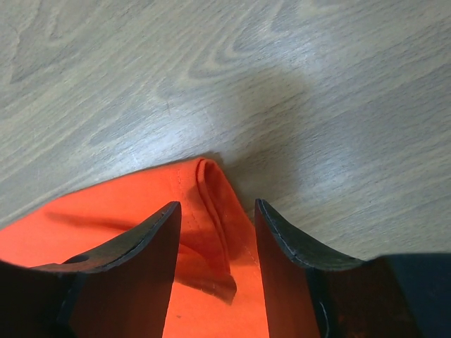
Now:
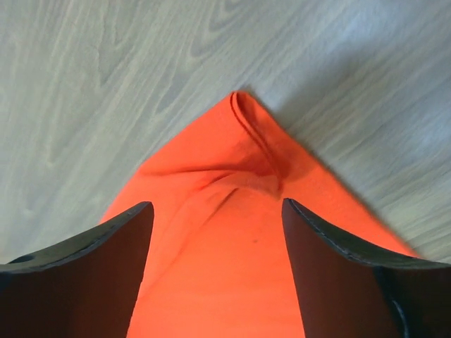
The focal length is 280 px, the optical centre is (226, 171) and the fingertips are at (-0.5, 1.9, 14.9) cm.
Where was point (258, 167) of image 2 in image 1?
[205, 245]
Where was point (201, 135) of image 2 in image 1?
[144, 190]
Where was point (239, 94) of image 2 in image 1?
[207, 161]
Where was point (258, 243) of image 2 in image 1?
[182, 318]
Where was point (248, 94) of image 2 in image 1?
[216, 164]
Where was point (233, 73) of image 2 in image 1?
[204, 133]
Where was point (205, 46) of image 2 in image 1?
[177, 91]
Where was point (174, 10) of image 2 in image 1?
[148, 33]
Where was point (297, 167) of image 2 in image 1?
[248, 252]
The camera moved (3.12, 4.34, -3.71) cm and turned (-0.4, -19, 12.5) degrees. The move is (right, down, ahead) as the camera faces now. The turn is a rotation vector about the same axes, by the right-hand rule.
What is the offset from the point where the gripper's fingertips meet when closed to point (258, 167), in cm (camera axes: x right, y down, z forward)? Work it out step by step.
Match in image 1: (205, 245)
Lens distortion: small
Corrected for the turn = (205, 245) rotated by (0.4, 19, -12.5) degrees = (316, 238)
Parallax in y = 238 - 167 = 71 px
Pixels from centre = 238 - 171 = 67 px
Depth = (focal length * move down - pixels from centre * move ahead) / parallax = (280 * 4.34 - 67 * (-3.71)) / 71 = (1215.2 - (-248.57)) / 71 = 1463.77 / 71 = 20.6 cm
Right of the camera = (x - centre x) * depth / focal length = (258 - 226) * 20.6 / 280 = 2.4 cm
Down from the camera = (y - centre y) * depth / focal length = (167 - 171) * 20.6 / 280 = -0.3 cm
Offset = (right, down, depth) - fingertips = (2.4, -0.3, 20.6) - (-0.5, 1.9, 14.9) = (2.9, -2.2, 5.7) cm
Between the fingers? no
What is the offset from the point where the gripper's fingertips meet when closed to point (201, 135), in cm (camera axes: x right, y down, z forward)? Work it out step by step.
Match in image 1: (144, 190)
Lens distortion: small
Corrected for the turn = (144, 190) rotated by (0.4, 19, -12.5) degrees = (244, 194)
Parallax in y = 194 - 135 = 59 px
Pixels from centre = 194 - 171 = 23 px
Depth = (focal length * move down - pixels from centre * move ahead) / parallax = (280 * 4.34 - 23 * (-3.71)) / 59 = (1215.2 - (-85.33)) / 59 = 1300.53 / 59 = 22.0 cm
Right of the camera = (x - centre x) * depth / focal length = (201 - 226) * 22.0 / 280 = -2.0 cm
Down from the camera = (y - centre y) * depth / focal length = (135 - 171) * 22.0 / 280 = -2.8 cm
Offset = (right, down, depth) - fingertips = (-2.0, -2.8, 22.0) - (-0.5, 1.9, 14.9) = (-1.5, -4.7, 7.1) cm
Between the fingers? no
